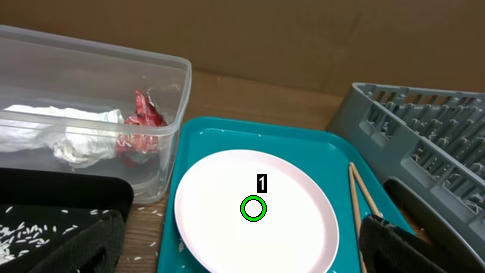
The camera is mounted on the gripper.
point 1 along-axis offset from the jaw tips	15.6 centimeters
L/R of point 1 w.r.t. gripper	right
